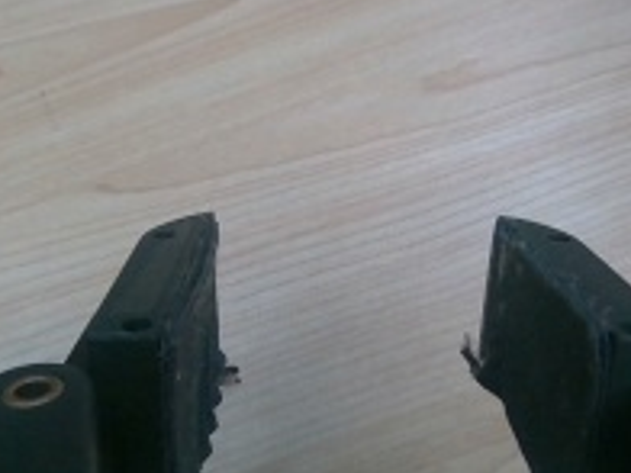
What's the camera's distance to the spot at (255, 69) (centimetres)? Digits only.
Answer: 19.6
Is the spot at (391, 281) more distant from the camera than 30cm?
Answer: No
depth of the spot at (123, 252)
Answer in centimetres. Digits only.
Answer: 16.6
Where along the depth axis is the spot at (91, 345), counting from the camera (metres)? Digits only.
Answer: 0.074
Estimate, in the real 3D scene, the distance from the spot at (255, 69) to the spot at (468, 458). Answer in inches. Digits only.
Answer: 4.6
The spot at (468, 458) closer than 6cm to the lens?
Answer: No
